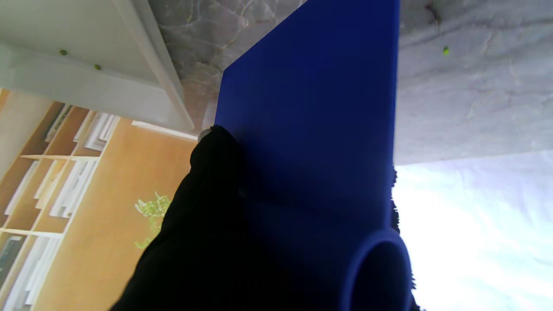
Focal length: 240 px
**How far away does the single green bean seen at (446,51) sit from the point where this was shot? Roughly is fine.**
About 13 centimetres from the camera.

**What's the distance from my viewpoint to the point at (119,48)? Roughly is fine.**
About 20 centimetres from the camera.

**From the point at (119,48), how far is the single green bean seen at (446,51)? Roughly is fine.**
It comes to 24 centimetres.

